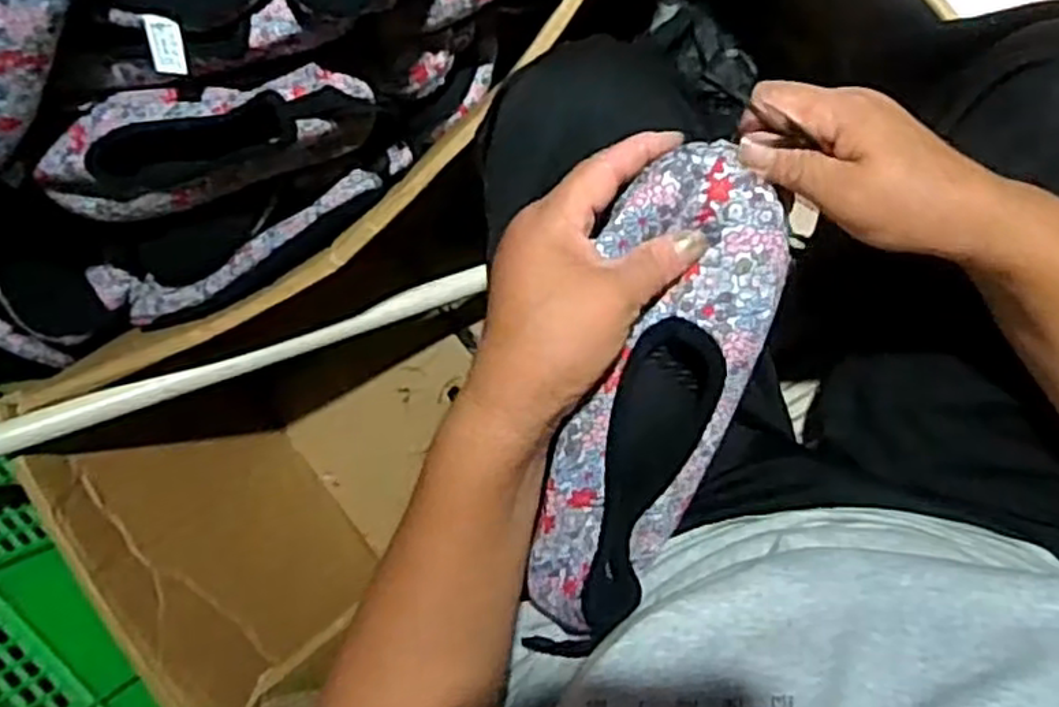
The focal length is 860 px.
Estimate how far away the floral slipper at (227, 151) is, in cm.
59.2
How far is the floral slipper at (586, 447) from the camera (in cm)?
42.7
